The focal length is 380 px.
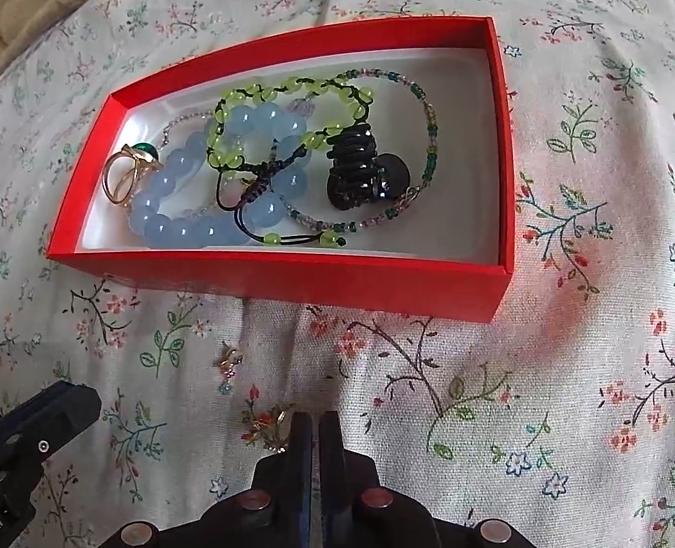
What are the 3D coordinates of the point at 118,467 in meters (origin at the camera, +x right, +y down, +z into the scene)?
(-0.110, 0.094, 0.149)

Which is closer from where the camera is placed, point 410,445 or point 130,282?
point 410,445

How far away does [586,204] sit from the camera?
0.131 m

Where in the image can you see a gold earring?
(280, 416)

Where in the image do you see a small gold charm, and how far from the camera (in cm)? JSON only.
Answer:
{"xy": [227, 370], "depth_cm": 15.5}

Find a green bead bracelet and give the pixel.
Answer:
[265,94]

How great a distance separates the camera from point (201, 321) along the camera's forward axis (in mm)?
165

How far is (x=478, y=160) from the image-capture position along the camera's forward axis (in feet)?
0.332

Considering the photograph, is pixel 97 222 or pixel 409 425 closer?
pixel 409 425

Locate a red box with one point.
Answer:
(265,275)

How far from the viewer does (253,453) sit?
5.45 inches

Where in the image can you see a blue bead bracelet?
(180, 199)

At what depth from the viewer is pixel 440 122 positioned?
10.9cm

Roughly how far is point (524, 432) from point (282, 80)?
156mm

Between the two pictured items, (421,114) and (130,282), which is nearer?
(421,114)

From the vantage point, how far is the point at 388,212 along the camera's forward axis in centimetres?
10.8

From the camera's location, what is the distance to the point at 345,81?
0.125 m

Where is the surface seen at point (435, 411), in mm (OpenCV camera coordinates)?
(33, 45, 118)

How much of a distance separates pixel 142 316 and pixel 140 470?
0.078 m

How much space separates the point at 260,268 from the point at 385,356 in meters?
0.055

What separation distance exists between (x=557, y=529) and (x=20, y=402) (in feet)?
0.992

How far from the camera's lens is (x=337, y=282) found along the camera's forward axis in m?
0.108
